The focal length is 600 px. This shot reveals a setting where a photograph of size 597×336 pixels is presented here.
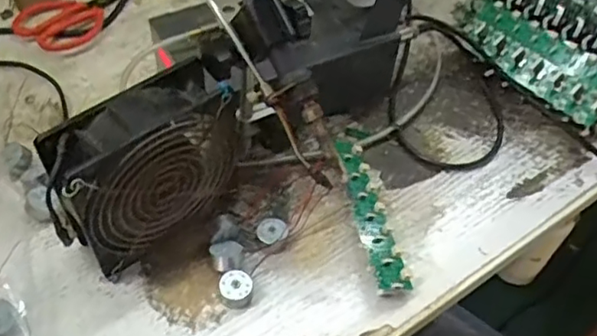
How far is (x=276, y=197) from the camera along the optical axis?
47.2 centimetres

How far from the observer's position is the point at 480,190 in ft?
1.579

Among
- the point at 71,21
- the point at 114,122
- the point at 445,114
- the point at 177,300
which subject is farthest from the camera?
the point at 71,21

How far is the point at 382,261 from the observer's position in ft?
1.383

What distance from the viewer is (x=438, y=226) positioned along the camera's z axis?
46.0 centimetres

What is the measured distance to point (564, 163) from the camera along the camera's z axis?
1.645 feet

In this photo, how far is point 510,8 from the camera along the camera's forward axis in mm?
564

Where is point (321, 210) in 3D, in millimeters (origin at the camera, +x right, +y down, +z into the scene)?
(18, 33, 468)

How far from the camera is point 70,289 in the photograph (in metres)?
0.408

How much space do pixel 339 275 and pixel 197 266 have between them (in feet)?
0.339

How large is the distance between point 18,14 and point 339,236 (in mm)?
388

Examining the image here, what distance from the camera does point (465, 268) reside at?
0.438m

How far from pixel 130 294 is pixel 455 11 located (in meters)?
0.399

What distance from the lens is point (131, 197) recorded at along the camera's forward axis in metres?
0.374

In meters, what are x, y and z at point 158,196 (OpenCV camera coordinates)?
(-0.093, 0.019, 0.393)

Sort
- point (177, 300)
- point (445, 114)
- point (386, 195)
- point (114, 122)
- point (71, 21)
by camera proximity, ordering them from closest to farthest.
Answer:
1. point (114, 122)
2. point (177, 300)
3. point (386, 195)
4. point (445, 114)
5. point (71, 21)

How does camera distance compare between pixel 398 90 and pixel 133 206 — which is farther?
pixel 398 90

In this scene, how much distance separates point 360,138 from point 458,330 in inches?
7.76

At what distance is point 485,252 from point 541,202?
0.072m

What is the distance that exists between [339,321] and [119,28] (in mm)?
366

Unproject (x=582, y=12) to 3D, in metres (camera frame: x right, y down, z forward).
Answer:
(0.239, -0.131, 0.522)

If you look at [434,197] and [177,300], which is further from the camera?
[434,197]

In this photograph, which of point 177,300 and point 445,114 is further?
point 445,114
